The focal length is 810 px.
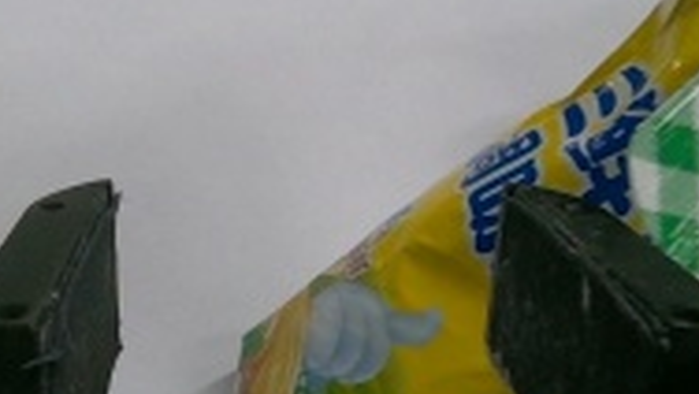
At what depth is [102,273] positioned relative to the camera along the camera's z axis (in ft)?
0.308

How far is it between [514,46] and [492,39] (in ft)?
0.049

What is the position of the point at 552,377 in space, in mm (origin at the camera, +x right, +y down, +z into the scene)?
(22, 20, 95)

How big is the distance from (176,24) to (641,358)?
0.293 metres

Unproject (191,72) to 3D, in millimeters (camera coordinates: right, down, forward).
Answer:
(-65, -51, 327)

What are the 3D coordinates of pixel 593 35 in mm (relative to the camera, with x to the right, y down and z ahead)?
(143, -96, 515)

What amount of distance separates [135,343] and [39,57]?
0.119 meters

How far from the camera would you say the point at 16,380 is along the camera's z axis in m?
0.071

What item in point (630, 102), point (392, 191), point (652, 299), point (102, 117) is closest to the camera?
point (652, 299)

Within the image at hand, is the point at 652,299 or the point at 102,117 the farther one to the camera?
the point at 102,117

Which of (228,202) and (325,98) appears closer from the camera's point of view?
(228,202)

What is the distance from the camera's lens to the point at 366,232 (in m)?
0.326

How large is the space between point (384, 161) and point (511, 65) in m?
0.132

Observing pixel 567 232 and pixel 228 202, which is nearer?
pixel 567 232

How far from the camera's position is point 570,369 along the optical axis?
0.091 m

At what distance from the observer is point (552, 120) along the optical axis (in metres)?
0.190

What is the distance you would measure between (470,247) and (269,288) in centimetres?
11.8

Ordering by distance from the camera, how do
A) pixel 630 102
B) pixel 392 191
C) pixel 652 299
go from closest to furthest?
pixel 652 299
pixel 630 102
pixel 392 191

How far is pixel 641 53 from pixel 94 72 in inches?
7.69

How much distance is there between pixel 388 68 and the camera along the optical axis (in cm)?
39.6

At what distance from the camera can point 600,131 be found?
0.176 meters

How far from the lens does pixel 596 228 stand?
0.320ft

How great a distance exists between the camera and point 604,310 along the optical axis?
0.085 metres
